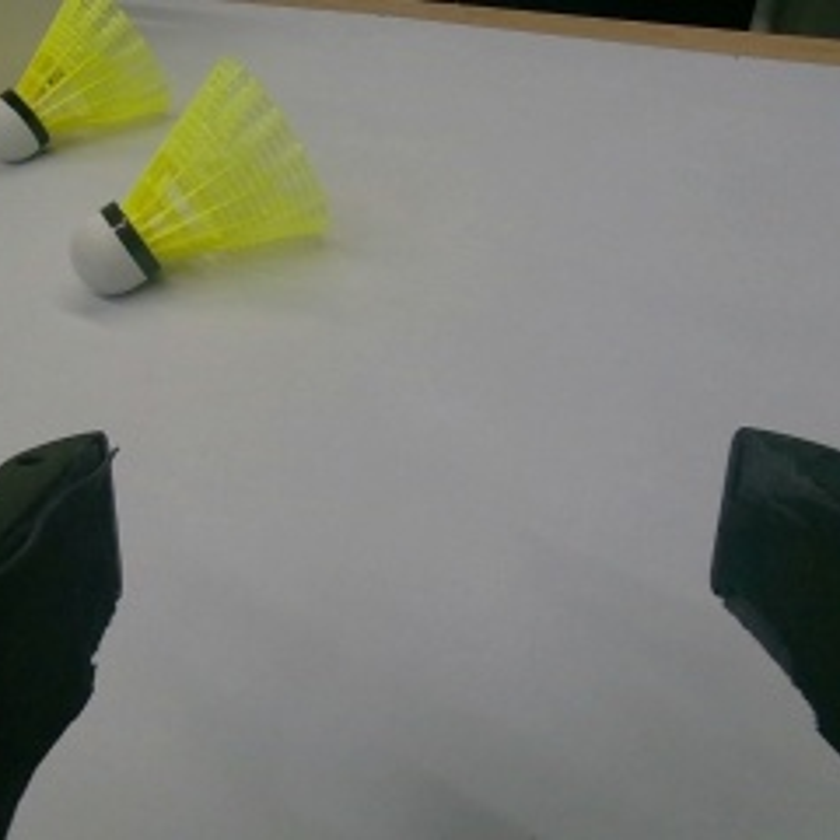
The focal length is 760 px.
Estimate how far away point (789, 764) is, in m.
0.132
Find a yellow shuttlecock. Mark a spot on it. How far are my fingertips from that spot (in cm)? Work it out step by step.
Where the fingertips would meet: pixel (412, 478), depth ≈ 11.2 cm
Yellow shuttlecock: pixel (92, 85), depth ≈ 33.1 cm
Forward = object depth - fingertip depth = 33.1 - 11.2 = 21.9 cm
Right of the fingertips ≈ -12.2 cm
Down from the fingertips ≈ -15.6 cm
Distance = √(forward² + right² + down²) = √(21.9² + (-12.2)² + (-15.6)²) = 29.5 cm
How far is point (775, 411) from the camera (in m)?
0.195
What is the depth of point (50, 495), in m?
0.080
